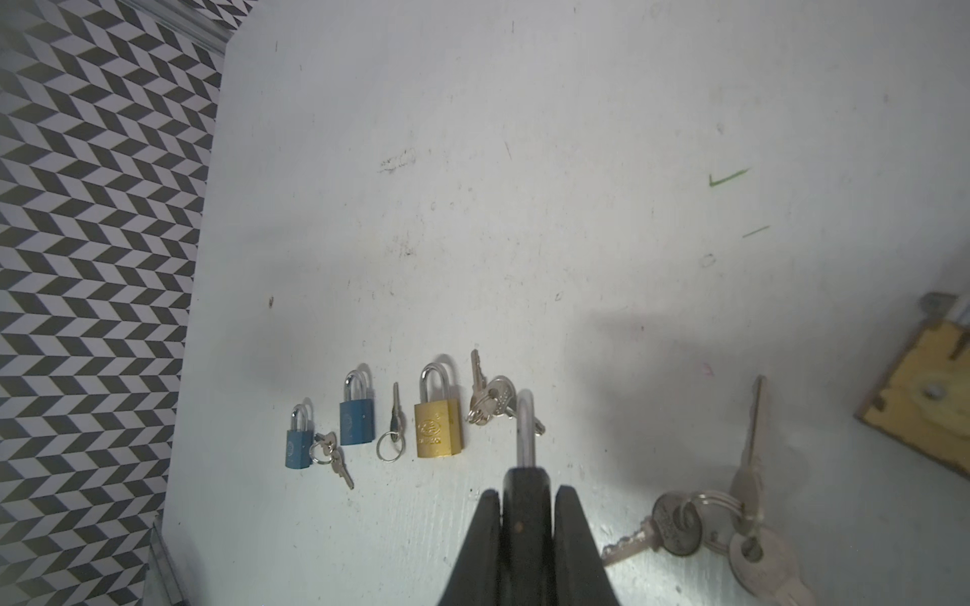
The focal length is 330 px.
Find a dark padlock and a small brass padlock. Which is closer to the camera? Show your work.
Dark padlock: pixel (355, 409), depth ≈ 20.4 cm
Small brass padlock: pixel (436, 415), depth ≈ 16.0 cm
Compare the depths: 16.0 < 20.4
Answer: small brass padlock
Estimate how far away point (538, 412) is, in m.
0.138
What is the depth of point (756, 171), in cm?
10.2
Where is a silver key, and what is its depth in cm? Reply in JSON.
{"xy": [763, 560], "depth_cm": 9.2}
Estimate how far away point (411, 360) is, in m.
0.191
